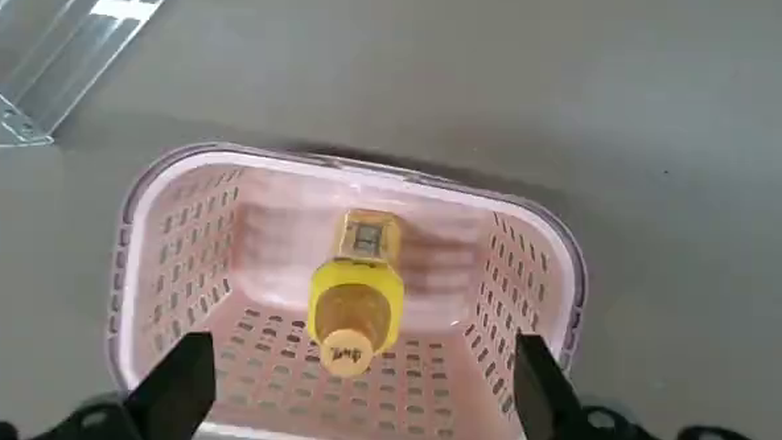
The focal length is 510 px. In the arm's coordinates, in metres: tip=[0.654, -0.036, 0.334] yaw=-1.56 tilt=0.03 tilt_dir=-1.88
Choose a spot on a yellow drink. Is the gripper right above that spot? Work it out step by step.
Yellow drink: pixel (353, 293)
Where the gripper would land: (380, 179)
Offset right in the image ≈ -0.014 m
Offset up in the image ≈ -0.042 m
Image right, in the arm's axes = (cos(yaw), sin(yaw)) = (cos(-1.56), sin(-1.56)) = (0.011, -1.000)
Image up, in the arm's axes = (-sin(yaw), cos(yaw)) = (1.000, 0.011)
Move = offset right × image right + offset up × image up = -0.014 × (0.011, -1.000) + (-0.042) × (1.000, 0.011) = (-0.042, 0.014) m
New position = tip + move = (0.654, -0.036) + (-0.042, 0.014) = (0.612, -0.022) m
Length of the move = √((-0.042)² + 0.014²) = 0.044 m
Lined up (within 0.02 m)? 0.044 ≥ 0.02, so no
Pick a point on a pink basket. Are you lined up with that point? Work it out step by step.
Pink basket: pixel (168, 249)
Where the gripper would land: (380, 179)
Offset right in the image ≈ -0.148 m
Offset up in the image ≈ -0.028 m
Image right, in the arm's axes = (cos(yaw), sin(yaw)) = (cos(-1.56), sin(-1.56)) = (0.011, -1.000)
Image up, in the arm's axes = (-sin(yaw), cos(yaw)) = (1.000, 0.011)
Move = offset right × image right + offset up × image up = -0.148 × (0.011, -1.000) + (-0.028) × (1.000, 0.011) = (-0.030, 0.148) m
New position = tip + move = (0.654, -0.036) + (-0.030, 0.148) = (0.624, 0.112) m
Length of the move = √((-0.030)² + 0.148²) = 0.151 m
Lined up (within 0.02 m)? 0.151 ≥ 0.02, so no
